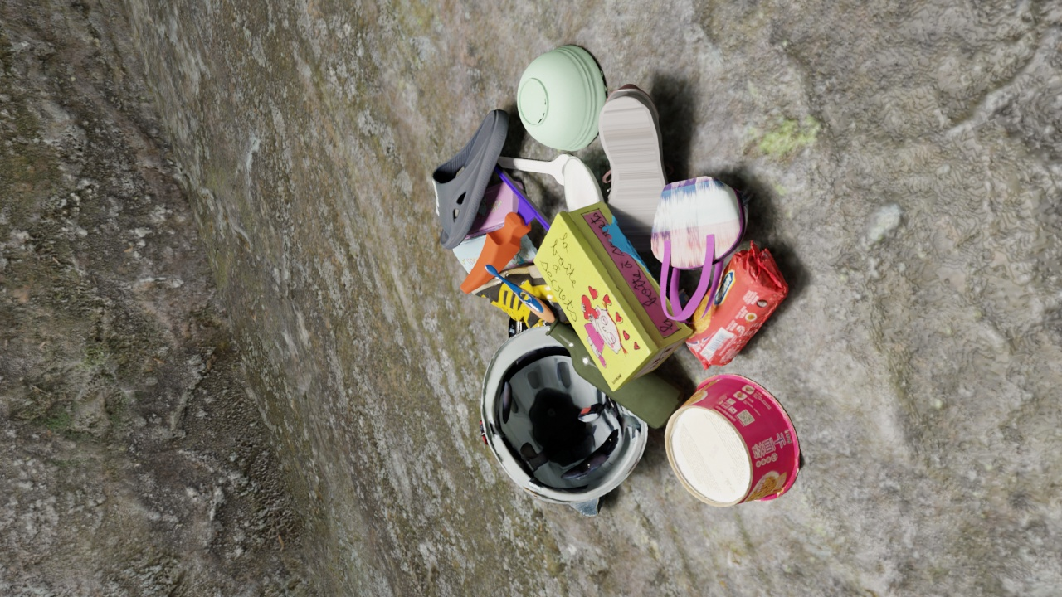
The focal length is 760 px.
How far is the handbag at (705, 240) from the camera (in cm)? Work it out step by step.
Edges: (715, 178), (668, 318)
Real span parallel to the image plane ≈ 17.9 cm
Span in pixels = √((715 - 668)² + (318 - 178)²) = 148 px
Depth = focal length × real span / span in pixels = 760 × 17.9 / 148 = 91.9 cm
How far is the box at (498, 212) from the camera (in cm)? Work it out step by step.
Edges: (494, 184), (521, 265)
Real span parallel to the image plane ≈ 14.8 cm
Span in pixels = √((521 - 494)² + (265 - 184)²) = 85 px
Depth = focal length × real span / span in pixels = 760 × 14.8 / 85 = 132.3 cm
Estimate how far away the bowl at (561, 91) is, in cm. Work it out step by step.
Edges: (564, 45), (564, 151)
Real span parallel to the image plane ≈ 15.4 cm
Span in pixels = 151 - 45 = 106 px
Depth = focal length × real span / span in pixels = 760 × 15.4 / 106 = 110.4 cm
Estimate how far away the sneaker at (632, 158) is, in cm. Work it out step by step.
Edges: (625, 84), (649, 252)
Real span parallel to the image plane ≈ 22.5 cm
Span in pixels = √((649 - 625)² + (252 - 84)²) = 170 px
Depth = focal length × real span / span in pixels = 760 × 22.5 / 170 = 100.6 cm
